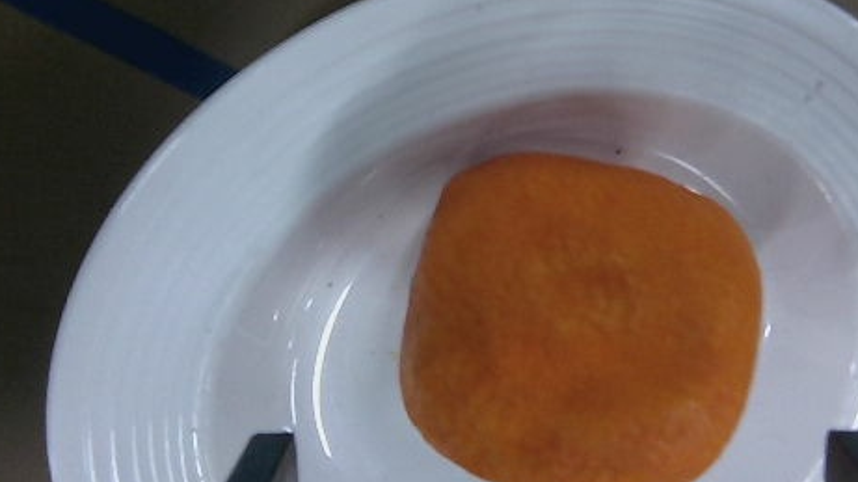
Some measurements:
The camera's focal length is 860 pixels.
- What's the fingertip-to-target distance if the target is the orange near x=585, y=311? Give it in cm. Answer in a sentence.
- The orange near x=585, y=311 is 3.0 cm away.
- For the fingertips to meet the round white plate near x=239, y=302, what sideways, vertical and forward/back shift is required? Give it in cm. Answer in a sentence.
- The fingertips need to go 6.7 cm to the left, 2.0 cm up and 3.1 cm forward.
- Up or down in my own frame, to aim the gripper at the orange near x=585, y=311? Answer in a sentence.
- In gripper coordinates, the vertical direction toward the orange near x=585, y=311 is up.
